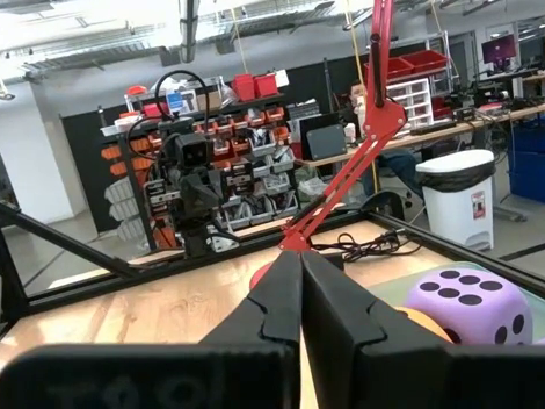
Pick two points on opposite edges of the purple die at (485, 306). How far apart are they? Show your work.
Physical span ≈ 9.5 cm
Edge pixels: (409, 306), (528, 306)
Span in pixels = 528 - 409 = 119 px
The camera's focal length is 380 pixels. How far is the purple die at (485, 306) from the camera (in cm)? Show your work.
Depth = focal length × physical span / span in pixels = 380 × 9.5 / 119 = 30.3 cm
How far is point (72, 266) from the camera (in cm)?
332.1
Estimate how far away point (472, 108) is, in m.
2.545
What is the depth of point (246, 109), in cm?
221.0
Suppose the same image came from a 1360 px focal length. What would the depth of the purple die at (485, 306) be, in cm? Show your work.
Depth = focal length × physical span / span in pixels = 1360 × 9.5 / 119 = 108.6 cm
